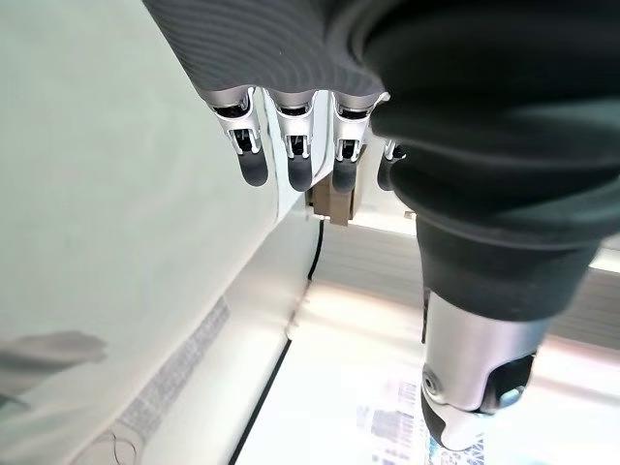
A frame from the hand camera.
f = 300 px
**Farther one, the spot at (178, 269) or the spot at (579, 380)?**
The spot at (579, 380) sits farther back.

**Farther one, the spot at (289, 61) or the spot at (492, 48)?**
The spot at (289, 61) sits farther back.

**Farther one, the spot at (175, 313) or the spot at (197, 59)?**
The spot at (175, 313) sits farther back.

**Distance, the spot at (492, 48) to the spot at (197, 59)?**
Just about 6.7cm.

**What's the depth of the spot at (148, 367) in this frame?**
It's 46.3cm away.

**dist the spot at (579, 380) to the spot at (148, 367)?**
About 257.0cm, straight-line.

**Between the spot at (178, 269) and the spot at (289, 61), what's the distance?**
About 42.2cm.

